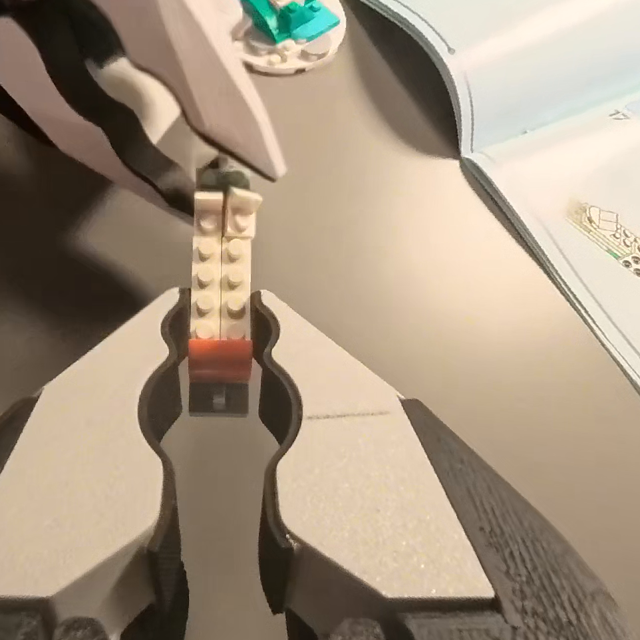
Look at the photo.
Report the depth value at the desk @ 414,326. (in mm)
207 mm, roughly.
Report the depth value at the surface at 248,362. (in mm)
134 mm, roughly.
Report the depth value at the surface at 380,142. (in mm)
241 mm, roughly.
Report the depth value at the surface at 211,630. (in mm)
149 mm, roughly.
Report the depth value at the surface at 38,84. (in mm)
158 mm, roughly.
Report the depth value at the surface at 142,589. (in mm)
67 mm, roughly.
